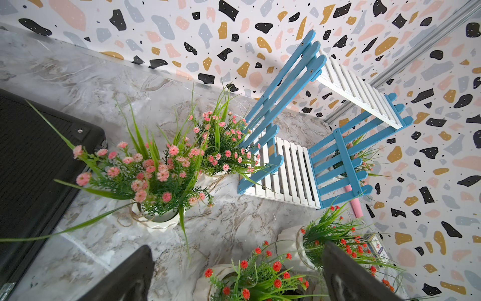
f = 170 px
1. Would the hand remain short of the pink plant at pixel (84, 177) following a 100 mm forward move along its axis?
no
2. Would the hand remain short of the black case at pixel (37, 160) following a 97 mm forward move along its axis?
yes
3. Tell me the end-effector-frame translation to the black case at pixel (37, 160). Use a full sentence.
The fingertips will meet the black case at pixel (37, 160) after a gripper-frame move of 10.9 in left, 0.9 in down and 5.6 in forward.
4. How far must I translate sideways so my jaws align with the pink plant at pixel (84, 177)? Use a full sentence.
Seen from the wrist camera, the pink plant at pixel (84, 177) is offset from the fingertips by 5.3 in left.
